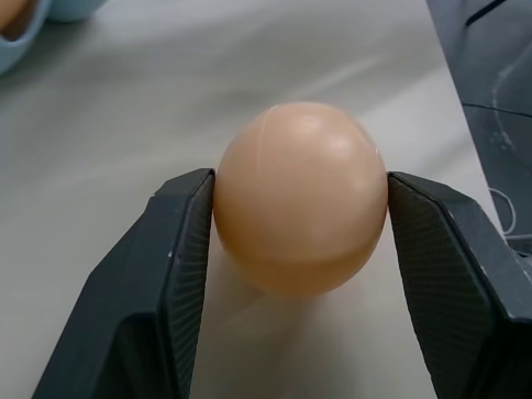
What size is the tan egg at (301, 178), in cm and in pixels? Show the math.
Real span: about 4.4 cm
Edge pixels: (301, 103), (301, 296)
Span in pixels = 296 - 103 = 193 px
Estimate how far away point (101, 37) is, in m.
0.161
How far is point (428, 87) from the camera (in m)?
0.181
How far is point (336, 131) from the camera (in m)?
0.098
